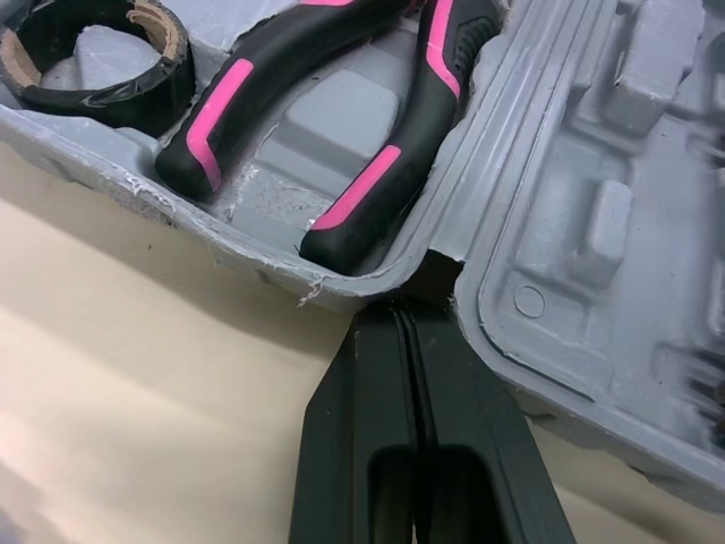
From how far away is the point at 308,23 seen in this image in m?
0.107

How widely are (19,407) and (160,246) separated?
4.4cm

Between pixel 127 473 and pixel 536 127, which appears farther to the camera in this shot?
pixel 536 127

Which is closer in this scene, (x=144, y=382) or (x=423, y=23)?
(x=144, y=382)

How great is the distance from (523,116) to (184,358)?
0.101 metres

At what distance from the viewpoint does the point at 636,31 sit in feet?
0.439

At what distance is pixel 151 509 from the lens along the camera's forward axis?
8.7 centimetres

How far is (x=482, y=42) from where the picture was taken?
0.402 ft

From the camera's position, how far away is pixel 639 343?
9.8cm

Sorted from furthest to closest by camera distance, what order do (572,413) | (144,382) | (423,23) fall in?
(423,23)
(144,382)
(572,413)

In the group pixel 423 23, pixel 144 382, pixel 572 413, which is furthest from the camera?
pixel 423 23

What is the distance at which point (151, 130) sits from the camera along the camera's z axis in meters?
0.105

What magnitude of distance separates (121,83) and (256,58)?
1.19 inches

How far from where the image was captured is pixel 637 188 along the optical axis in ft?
0.381

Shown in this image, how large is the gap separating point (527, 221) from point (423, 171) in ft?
0.092

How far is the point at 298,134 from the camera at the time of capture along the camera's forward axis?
0.362 ft

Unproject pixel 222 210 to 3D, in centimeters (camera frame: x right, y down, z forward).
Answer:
(-3.1, -1.5, 10.2)

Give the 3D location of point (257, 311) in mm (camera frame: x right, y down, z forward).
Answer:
(-23, 8, 102)

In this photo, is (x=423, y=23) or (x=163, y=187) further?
(x=423, y=23)

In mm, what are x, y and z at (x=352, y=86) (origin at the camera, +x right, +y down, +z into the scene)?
(-2, -49, 117)

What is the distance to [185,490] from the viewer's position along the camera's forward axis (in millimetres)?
89

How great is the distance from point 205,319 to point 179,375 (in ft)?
0.044

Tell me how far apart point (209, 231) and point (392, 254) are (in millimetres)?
35
